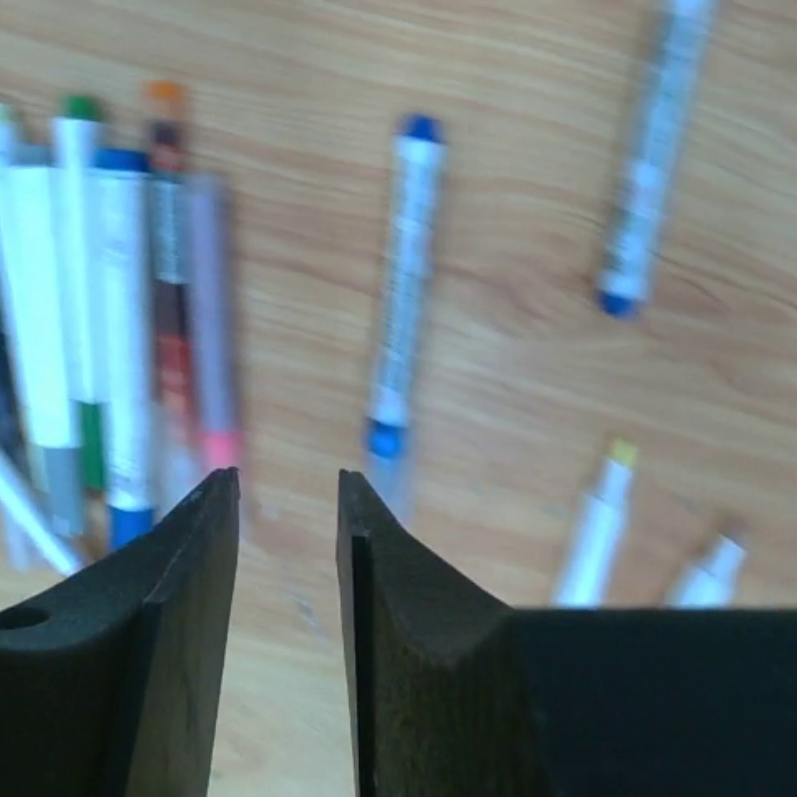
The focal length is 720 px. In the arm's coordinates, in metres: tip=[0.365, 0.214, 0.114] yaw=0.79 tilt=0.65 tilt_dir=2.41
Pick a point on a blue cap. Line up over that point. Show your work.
Blue cap: pixel (113, 158)
Where the gripper would land: (308, 395)
Error right in the image: about -0.057 m
Error up in the image: about 0.075 m
Image right, in the arm's axes = (cos(yaw), sin(yaw)) = (cos(0.79), sin(0.79)) = (0.704, 0.710)
Image up, in the arm's axes = (-sin(yaw), cos(yaw)) = (-0.710, 0.704)
Move = error right * image right + error up * image up = -0.057 * (0.704, 0.710) + 0.075 * (-0.710, 0.704) = (-0.093, 0.012) m
Goal = tip + move = (0.365, 0.214) + (-0.093, 0.012) = (0.272, 0.226) m
Length of the move = sqrt((-0.093)^2 + 0.012^2) = 0.094 m
Lined up to begin with (within 0.02 m)? 0.094 >= 0.02, so no
